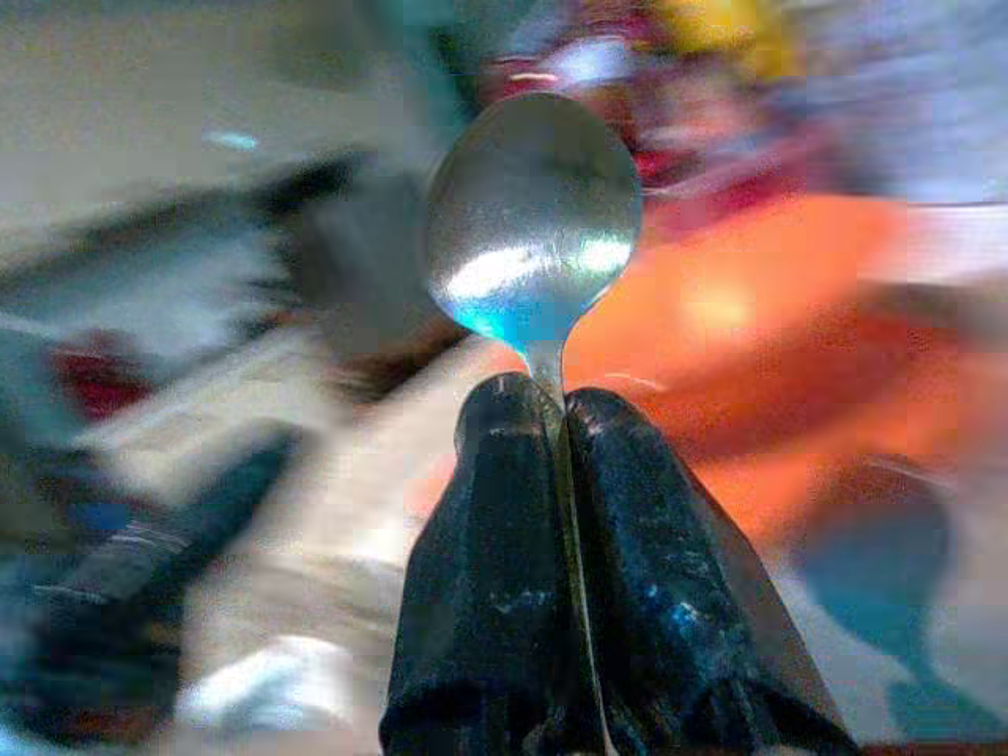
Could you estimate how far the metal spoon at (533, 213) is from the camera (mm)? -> 120 millimeters.
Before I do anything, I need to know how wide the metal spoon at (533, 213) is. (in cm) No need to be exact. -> 4 centimeters.
